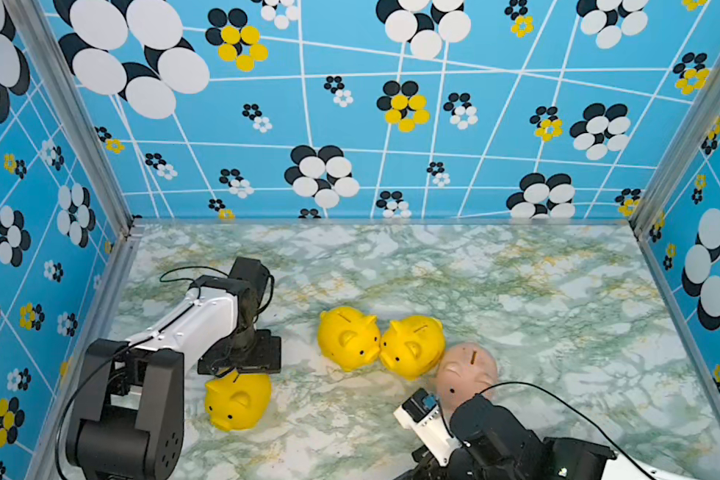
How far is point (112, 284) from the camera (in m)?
1.151
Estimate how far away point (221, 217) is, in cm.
125.6
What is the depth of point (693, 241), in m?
1.087
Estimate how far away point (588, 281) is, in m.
1.126
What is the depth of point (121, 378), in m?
0.545
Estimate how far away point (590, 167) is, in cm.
114.7
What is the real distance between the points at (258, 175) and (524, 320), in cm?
63.3
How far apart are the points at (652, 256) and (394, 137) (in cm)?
65.1
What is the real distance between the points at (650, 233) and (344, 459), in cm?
87.4
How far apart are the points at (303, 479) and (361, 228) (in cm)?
56.4
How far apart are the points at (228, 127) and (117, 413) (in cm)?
70.7
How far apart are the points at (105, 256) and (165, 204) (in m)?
0.176
